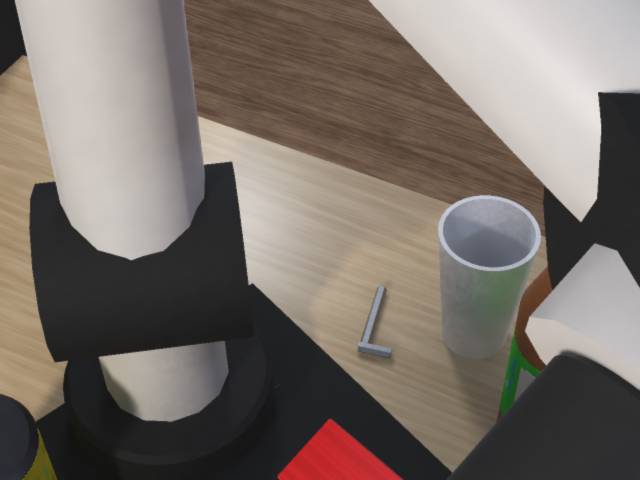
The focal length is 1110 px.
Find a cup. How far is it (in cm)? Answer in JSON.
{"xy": [480, 289], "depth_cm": 70.3}
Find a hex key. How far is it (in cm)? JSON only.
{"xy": [371, 327], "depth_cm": 78.2}
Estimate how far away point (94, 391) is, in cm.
71.4
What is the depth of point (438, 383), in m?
0.758
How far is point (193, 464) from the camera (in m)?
0.689
